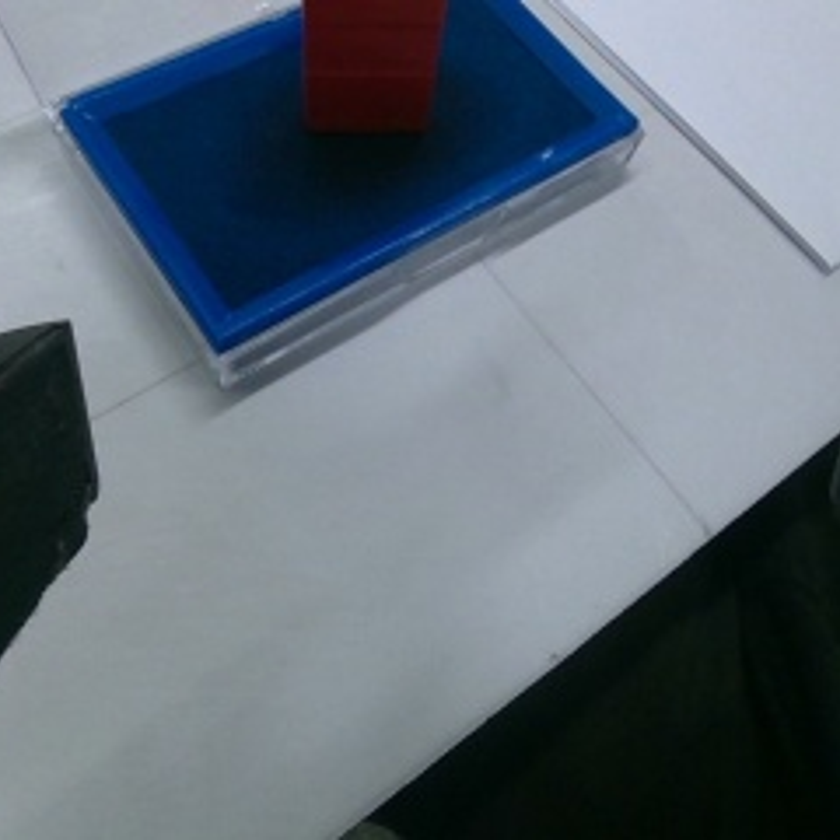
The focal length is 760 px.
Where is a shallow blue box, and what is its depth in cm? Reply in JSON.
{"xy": [295, 225], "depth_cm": 18.8}
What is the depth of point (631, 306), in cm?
20.6
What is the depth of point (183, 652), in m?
0.160
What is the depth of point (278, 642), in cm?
16.3
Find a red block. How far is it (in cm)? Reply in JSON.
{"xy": [372, 40], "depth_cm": 17.9}
